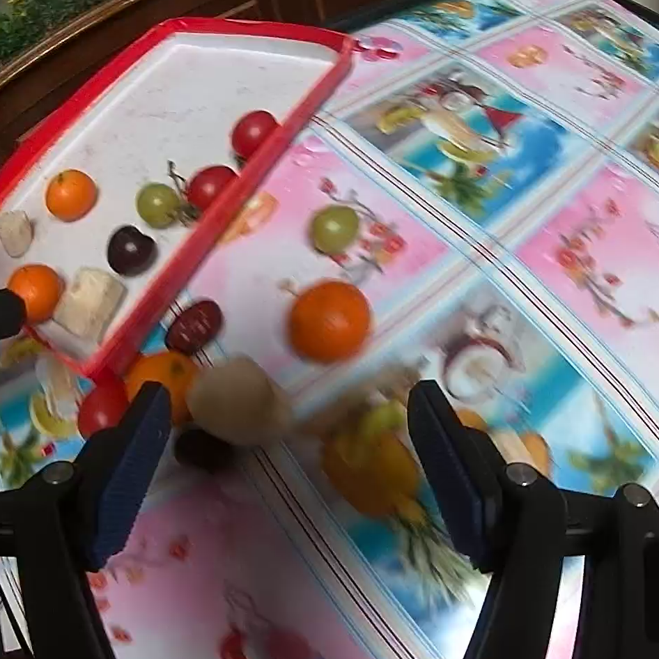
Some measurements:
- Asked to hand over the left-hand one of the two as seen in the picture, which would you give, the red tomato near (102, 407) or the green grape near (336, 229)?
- the red tomato
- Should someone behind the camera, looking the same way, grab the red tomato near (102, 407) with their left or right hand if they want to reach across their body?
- right
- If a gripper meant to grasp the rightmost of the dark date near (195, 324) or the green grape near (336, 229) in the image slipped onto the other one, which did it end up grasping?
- the dark date
